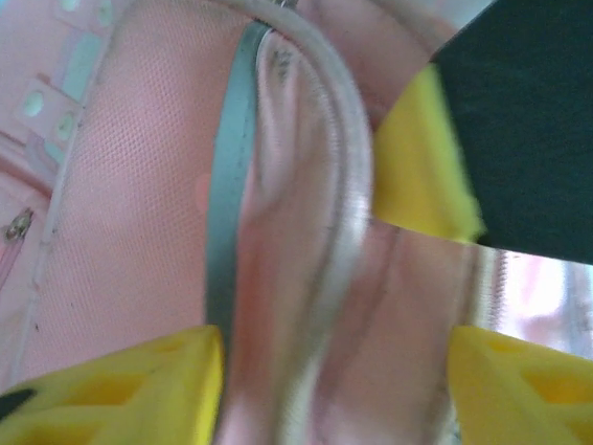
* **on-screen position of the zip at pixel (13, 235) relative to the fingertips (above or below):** above
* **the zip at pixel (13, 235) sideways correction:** left by 164 mm
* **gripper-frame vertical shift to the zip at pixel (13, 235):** down by 40 mm
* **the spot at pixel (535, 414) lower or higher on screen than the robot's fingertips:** lower
